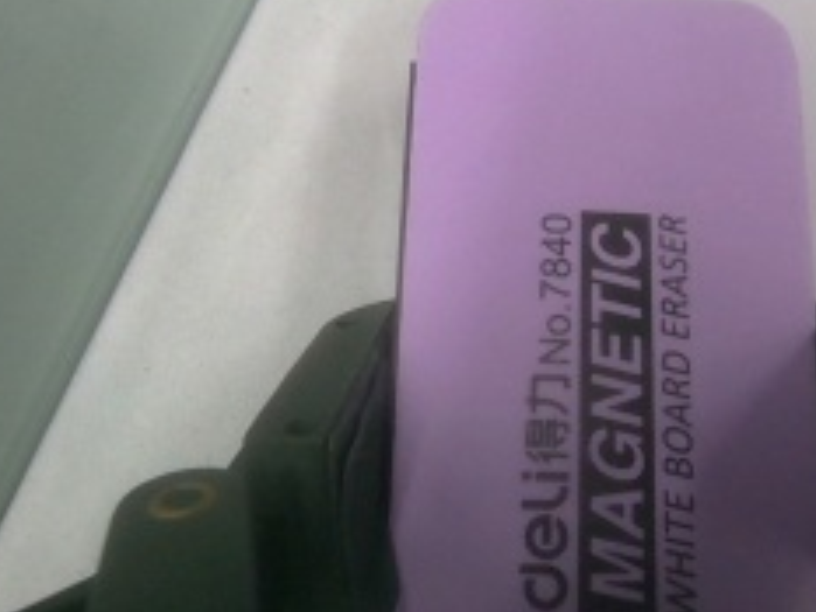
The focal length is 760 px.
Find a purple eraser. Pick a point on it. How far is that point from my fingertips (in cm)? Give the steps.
Where the fingertips would meet: at (587, 362), depth ≈ 11.4 cm
Purple eraser: at (604, 326), depth ≈ 7.8 cm
Ahead = object depth - fingertip depth = 7.8 - 11.4 = -3.6 cm
Right of the fingertips ≈ -0.1 cm
Down from the fingertips ≈ -0.6 cm
Straight-line distance = sqrt(ahead^2 + right^2 + down^2) = sqrt((-3.6)^2 + (-0.1)^2 + (-0.6)^2) = 3.7 cm
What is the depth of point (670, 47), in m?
0.085
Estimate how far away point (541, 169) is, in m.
0.081
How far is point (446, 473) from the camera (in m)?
0.073
